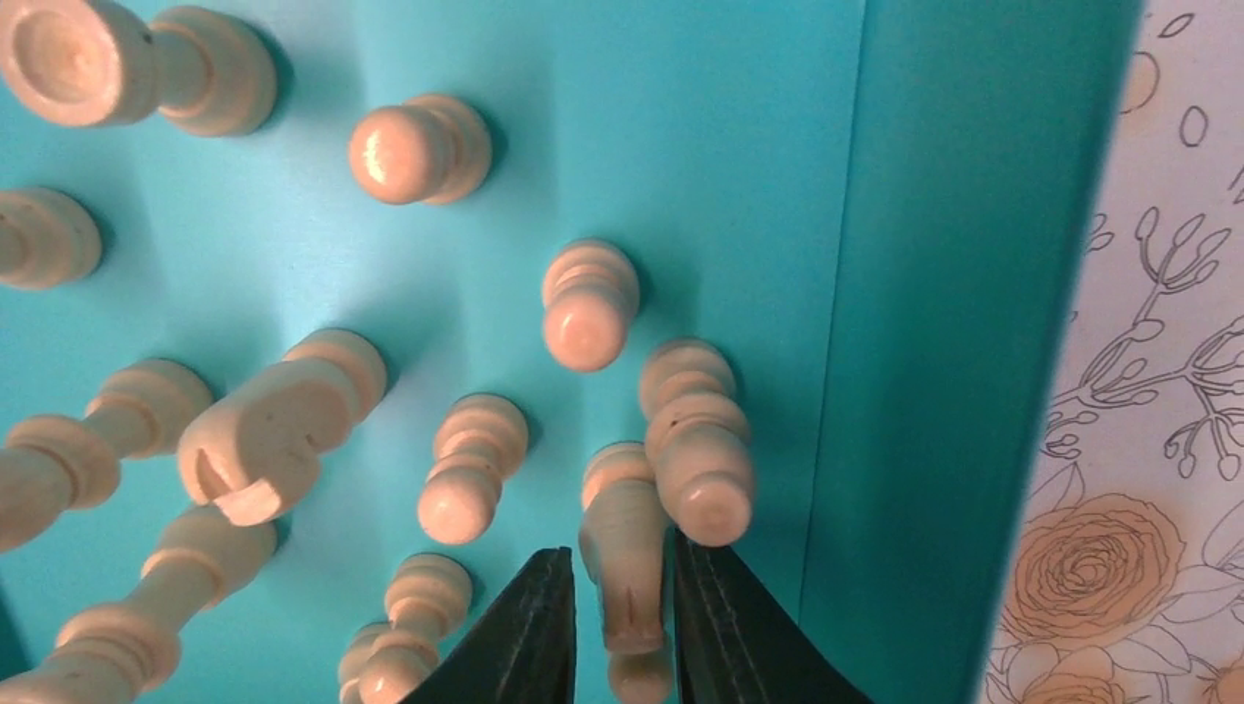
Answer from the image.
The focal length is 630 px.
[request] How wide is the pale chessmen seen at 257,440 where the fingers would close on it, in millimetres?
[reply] Close to 16 mm.
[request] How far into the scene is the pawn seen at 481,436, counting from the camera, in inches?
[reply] Somewhere near 4.1 in.
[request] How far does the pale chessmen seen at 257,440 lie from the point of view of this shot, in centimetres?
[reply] About 7.7 cm.
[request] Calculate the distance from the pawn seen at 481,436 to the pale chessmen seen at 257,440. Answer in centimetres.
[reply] About 3.4 cm.
